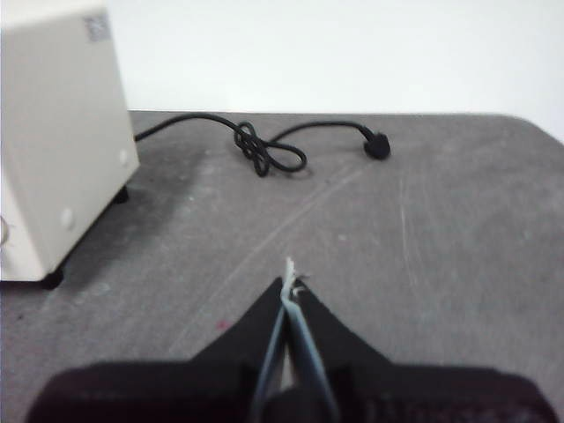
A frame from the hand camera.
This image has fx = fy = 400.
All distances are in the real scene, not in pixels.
| distance between point [101, 14] and point [347, 321] | 14.3 in |
| spatial distance point [136, 309] to point [522, 139] | 24.0 in |
| range point [285, 382] to point [13, 100] | 9.9 in |
| nearer to lens (point [522, 139] / point [136, 309]) | Point [136, 309] |
